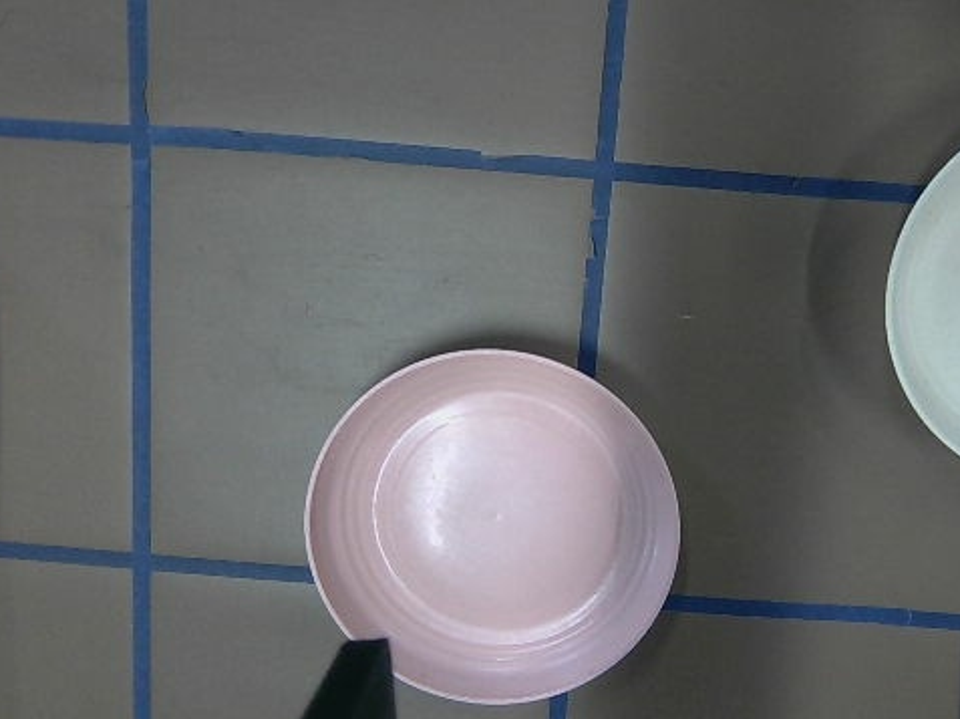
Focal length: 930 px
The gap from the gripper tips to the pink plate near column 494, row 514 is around 0.37m.
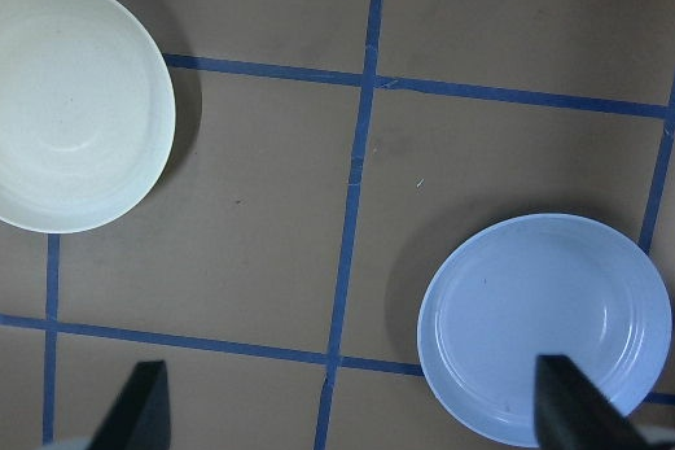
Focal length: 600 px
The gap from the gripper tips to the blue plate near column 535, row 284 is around 0.38m.
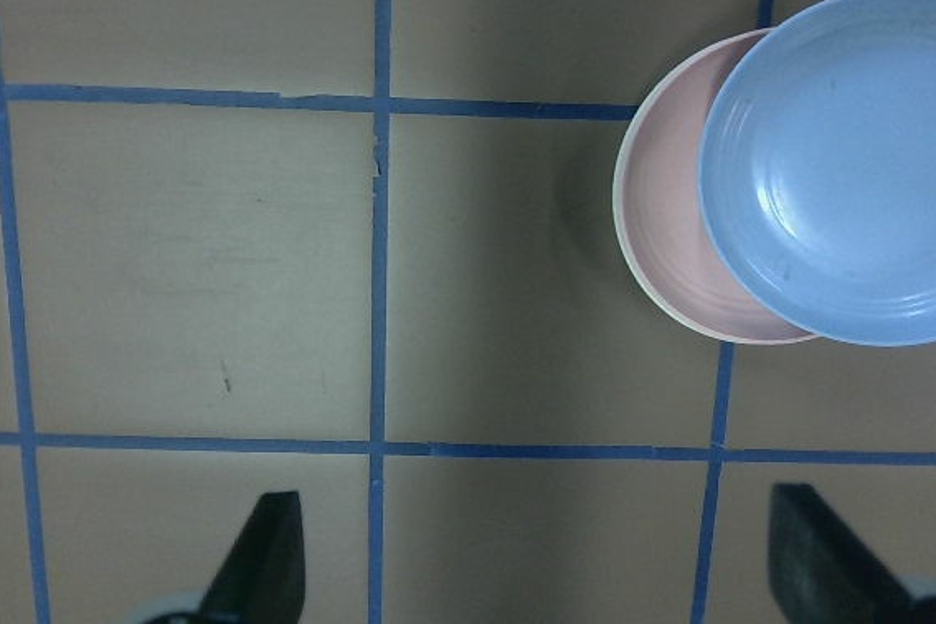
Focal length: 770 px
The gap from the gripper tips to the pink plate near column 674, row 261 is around 0.37m.
